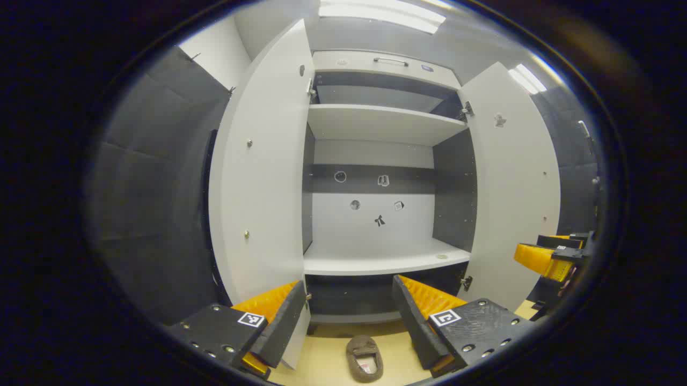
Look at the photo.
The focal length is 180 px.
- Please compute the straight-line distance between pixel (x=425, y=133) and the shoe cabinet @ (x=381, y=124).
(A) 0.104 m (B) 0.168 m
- (B) 0.168 m
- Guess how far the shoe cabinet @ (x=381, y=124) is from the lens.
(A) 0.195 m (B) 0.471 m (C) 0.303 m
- (B) 0.471 m
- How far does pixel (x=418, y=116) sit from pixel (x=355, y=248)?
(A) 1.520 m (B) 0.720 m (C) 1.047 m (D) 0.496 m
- (D) 0.496 m
